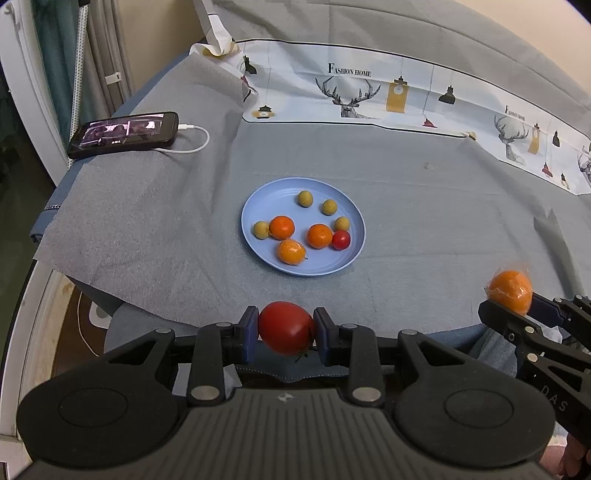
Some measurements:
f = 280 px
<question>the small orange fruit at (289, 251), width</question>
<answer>4.2cm.</answer>
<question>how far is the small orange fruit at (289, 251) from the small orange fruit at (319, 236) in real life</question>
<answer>5.4cm.</answer>
